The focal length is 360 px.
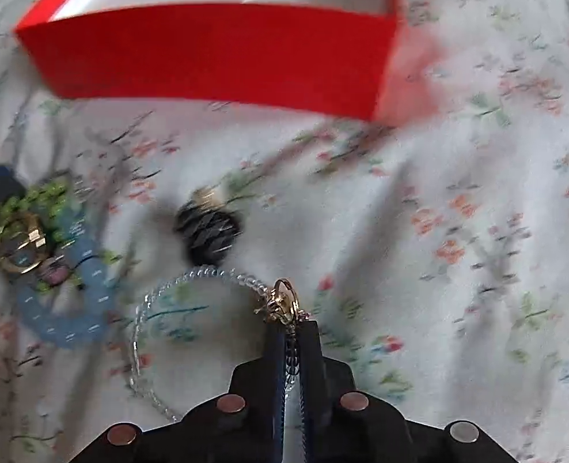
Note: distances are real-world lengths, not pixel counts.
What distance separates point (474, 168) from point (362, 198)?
52 mm

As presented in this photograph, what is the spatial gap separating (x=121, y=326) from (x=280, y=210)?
0.076 m

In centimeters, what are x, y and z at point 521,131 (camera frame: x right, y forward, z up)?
(11.4, 13.9, 5.0)

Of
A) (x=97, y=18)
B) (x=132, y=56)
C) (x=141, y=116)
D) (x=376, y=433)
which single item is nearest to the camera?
(x=376, y=433)

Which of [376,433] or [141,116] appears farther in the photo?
[141,116]

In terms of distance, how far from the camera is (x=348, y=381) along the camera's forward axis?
0.087 m

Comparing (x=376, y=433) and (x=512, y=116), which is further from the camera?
(x=512, y=116)

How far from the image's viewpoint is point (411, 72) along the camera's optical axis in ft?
0.519

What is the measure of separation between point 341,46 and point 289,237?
0.073 metres

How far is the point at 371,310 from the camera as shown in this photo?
120mm

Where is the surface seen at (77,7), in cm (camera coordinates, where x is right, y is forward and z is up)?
(-11.5, 14.3, 12.4)

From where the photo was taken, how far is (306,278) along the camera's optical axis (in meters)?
0.126

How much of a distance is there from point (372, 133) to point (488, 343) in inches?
3.84

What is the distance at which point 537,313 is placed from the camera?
4.44 inches

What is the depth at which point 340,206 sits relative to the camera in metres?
0.133

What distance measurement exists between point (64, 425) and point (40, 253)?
2.94 inches

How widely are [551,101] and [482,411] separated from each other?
0.543ft

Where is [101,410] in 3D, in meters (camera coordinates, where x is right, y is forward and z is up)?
(-0.069, 0.108, -0.066)

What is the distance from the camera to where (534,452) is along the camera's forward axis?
3.57 inches

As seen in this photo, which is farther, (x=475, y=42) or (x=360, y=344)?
(x=475, y=42)

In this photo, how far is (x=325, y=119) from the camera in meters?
0.150

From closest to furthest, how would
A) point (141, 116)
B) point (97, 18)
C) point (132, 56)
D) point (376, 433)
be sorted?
point (376, 433) → point (97, 18) → point (132, 56) → point (141, 116)

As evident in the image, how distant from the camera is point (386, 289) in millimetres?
122
